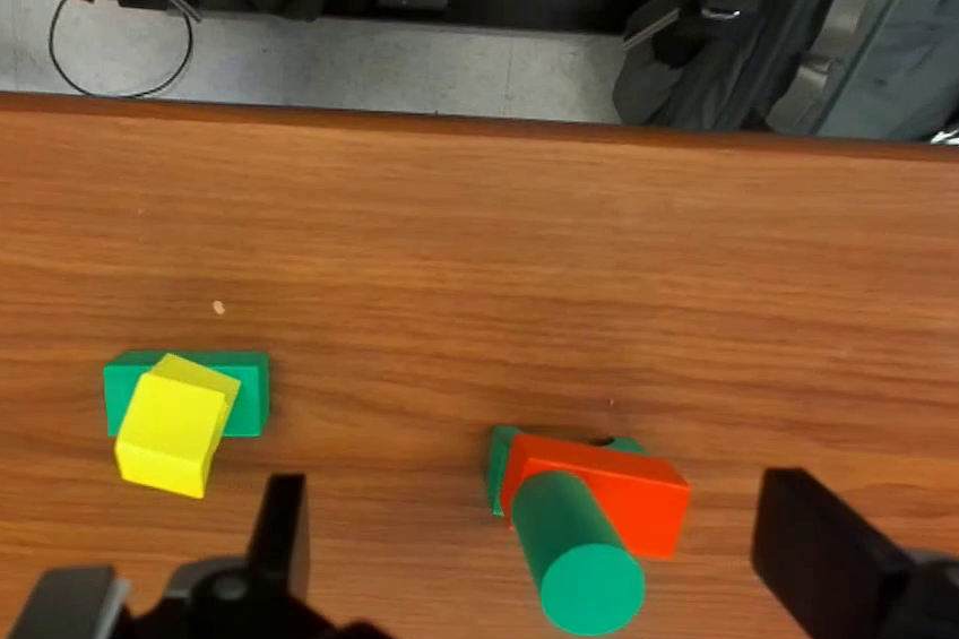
The cylindrical block @ [585, 569] is approximately 29 mm in width.
The distance of the red block @ [640, 490] from the green block @ [243, 365] is about 157 mm.
By my estimate, the green block @ [243, 365] is 325 mm from the camera.
